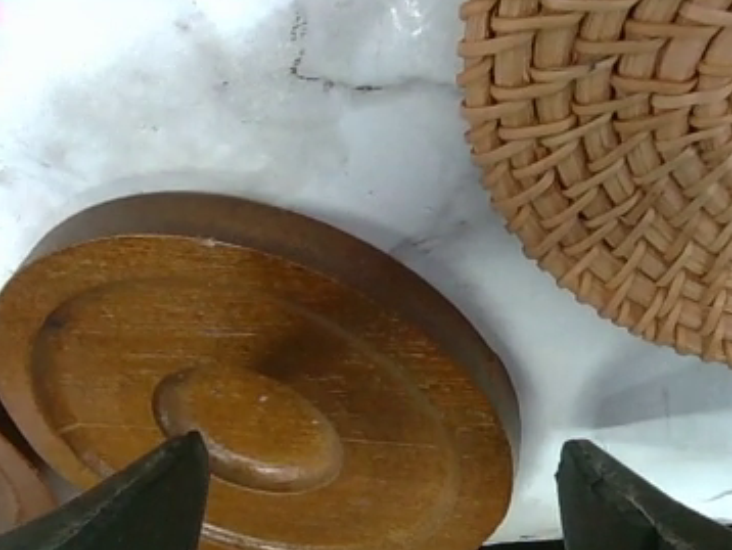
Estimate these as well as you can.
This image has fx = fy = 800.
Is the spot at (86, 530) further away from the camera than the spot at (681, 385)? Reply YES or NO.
NO
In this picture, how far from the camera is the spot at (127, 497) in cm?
11.1 cm
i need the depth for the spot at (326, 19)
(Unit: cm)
11.2 cm
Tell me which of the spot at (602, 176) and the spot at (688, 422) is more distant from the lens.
the spot at (688, 422)
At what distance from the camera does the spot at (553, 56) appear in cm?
10.1 cm
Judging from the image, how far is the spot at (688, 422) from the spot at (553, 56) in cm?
7.9 cm
